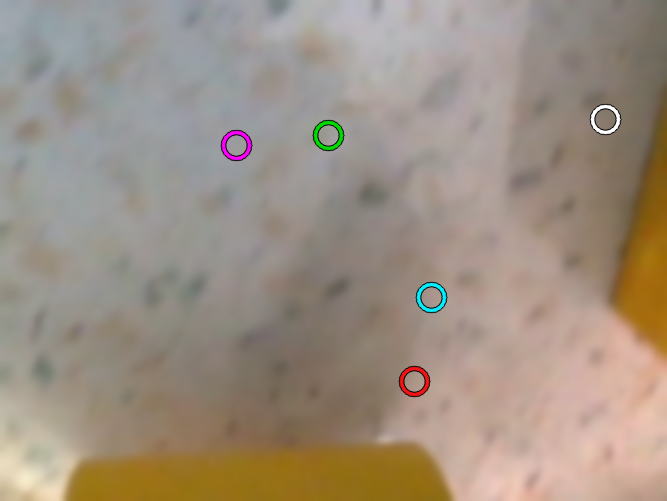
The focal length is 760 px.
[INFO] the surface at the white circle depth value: 3.2 inches.
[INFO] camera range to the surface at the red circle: 3.6 inches.
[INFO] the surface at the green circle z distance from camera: 2.9 inches.
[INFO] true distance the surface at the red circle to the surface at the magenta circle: 1.5 inches.
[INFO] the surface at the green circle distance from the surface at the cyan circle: 0.9 inches.
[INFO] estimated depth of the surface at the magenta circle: 2.9 inches.
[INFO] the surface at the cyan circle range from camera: 3.4 inches.
